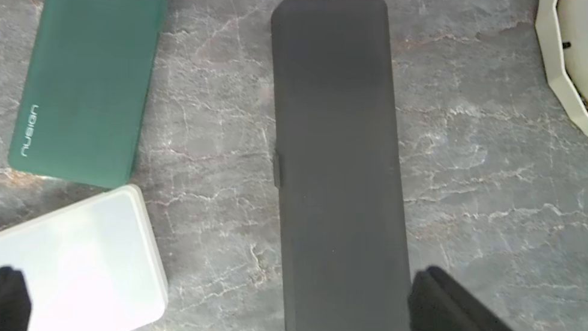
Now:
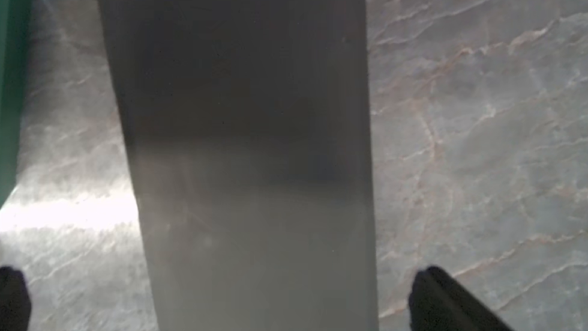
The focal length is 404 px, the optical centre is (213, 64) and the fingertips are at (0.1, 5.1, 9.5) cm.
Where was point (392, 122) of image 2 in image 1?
[426, 245]
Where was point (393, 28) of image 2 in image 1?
[428, 192]
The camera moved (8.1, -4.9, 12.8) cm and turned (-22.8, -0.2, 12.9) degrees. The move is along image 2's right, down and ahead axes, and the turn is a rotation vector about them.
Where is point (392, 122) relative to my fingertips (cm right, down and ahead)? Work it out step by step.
Match in image 1: (426, 245)
Lens distortion: small, but non-square pixels can throw off triangulation
Depth ≈ 13.8 cm
Right of the camera ≈ 6.1 cm
Down from the camera ≈ 1.8 cm
Offset = (right, down, depth) − fingertips = (6.1, 1.8, 13.8) − (0.1, 5.1, 9.5) = (6.0, -3.3, 4.3) cm
Between the fingers? no
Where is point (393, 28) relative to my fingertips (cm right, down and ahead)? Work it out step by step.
Match in image 1: (428, 192)
Lens distortion: small, but non-square pixels can throw off triangulation
Depth ≈ 13.0 cm
Right of the camera = (x − centre x) × depth / focal length = (393 − 213) × 13.0 / 404 = 5.8 cm
Down from the camera = (y − centre y) × depth / focal length = (28 − 64) × 13.0 / 404 = -1.2 cm
Offset = (right, down, depth) − fingertips = (5.8, -1.2, 13.0) − (0.1, 5.1, 9.5) = (5.7, -6.3, 3.5) cm
Between the fingers? no
